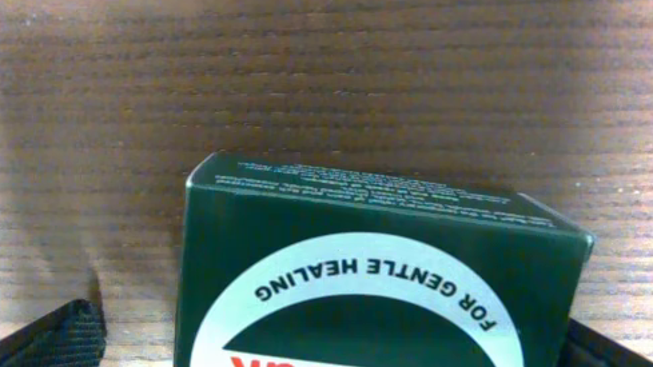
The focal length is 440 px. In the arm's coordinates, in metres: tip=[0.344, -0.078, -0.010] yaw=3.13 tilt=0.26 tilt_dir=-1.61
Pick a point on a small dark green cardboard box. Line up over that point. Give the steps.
Small dark green cardboard box: pixel (377, 286)
Where the gripper would land: (288, 321)
Gap right in the picture: about 0.014 m
Gap up in the picture: about 0.021 m
Picture right, in the arm's axes = (cos(yaw), sin(yaw)) = (cos(3.13), sin(3.13)) = (-1.000, 0.012)
Picture up, in the arm's axes = (-sin(yaw), cos(yaw)) = (-0.012, -1.000)
Move = gap right * picture right + gap up * picture up = 0.014 * (-1.000, 0.012) + 0.021 * (-0.012, -1.000) = (-0.014, -0.021) m
Goal = tip + move = (0.344, -0.078) + (-0.014, -0.021) = (0.330, -0.099) m
Length of the move = sqrt((-0.014)^2 + (-0.021)^2) = 0.025 m
Lined up to begin with (within 0.02 m)? 0.025 >= 0.02, so no
